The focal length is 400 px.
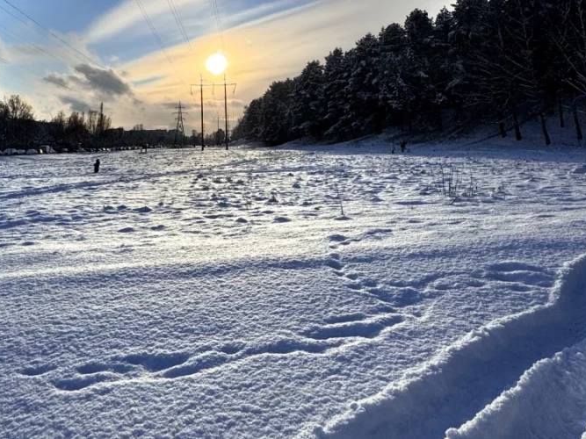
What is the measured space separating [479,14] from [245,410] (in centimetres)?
3750

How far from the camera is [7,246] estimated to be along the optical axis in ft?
13.9

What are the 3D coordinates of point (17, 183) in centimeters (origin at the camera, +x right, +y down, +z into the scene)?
(-881, -116, 1148)

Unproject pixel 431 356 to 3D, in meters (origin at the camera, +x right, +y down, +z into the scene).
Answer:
(0.71, 0.72, 2.20)

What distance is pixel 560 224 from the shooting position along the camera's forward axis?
505 centimetres

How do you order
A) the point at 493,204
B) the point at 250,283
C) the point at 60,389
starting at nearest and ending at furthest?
the point at 60,389 → the point at 250,283 → the point at 493,204

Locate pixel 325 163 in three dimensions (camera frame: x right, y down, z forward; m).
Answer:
(1.33, -2.46, 17.92)

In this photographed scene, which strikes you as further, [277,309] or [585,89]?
[585,89]

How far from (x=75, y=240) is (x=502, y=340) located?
4.52 meters

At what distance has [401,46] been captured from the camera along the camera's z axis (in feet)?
143

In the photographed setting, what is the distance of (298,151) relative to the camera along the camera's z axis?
36.1 m

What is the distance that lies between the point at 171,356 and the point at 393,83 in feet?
135

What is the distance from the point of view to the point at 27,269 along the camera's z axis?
3375mm

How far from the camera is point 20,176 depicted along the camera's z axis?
13.7 meters

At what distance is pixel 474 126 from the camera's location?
37.9 m

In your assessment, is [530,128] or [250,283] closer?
[250,283]

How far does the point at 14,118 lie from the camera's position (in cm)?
5292

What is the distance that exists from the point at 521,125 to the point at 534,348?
37.6 m

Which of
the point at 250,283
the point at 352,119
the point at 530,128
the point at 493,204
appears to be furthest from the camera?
the point at 352,119

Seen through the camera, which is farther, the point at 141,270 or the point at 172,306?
the point at 141,270

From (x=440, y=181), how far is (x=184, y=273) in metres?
8.19

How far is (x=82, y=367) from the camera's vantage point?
1.93 meters

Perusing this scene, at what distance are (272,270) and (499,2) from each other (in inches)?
1396
